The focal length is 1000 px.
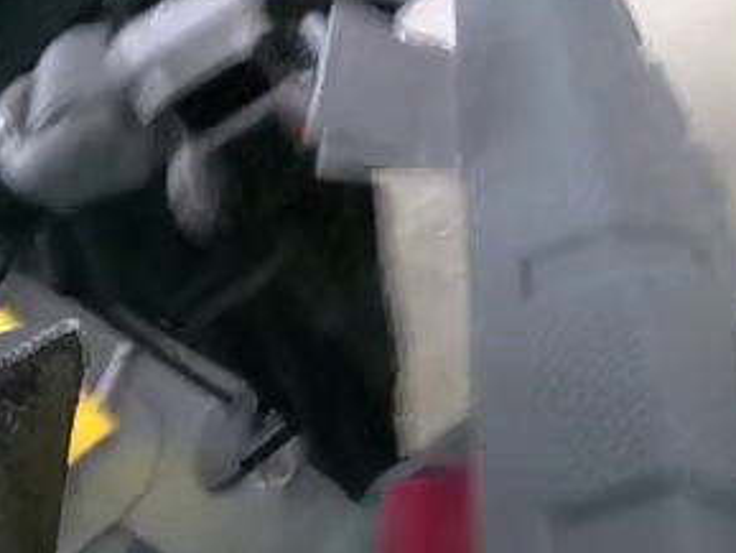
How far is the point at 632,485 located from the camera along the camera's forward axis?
0.082 m

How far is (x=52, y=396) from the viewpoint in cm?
8.8

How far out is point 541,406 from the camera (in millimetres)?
97

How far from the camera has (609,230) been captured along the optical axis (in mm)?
107

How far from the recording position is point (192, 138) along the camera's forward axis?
303 mm

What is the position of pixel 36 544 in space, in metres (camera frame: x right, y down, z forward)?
(-0.028, 0.022, 0.082)

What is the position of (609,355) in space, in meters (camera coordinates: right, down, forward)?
(0.023, 0.008, 0.096)

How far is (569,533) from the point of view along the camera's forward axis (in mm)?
83

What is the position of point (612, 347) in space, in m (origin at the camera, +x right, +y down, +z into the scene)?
(0.023, 0.007, 0.096)

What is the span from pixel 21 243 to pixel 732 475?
0.358m

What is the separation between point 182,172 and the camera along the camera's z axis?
0.302 meters

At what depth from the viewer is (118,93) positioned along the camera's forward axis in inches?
11.90

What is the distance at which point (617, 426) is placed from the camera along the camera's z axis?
88 millimetres
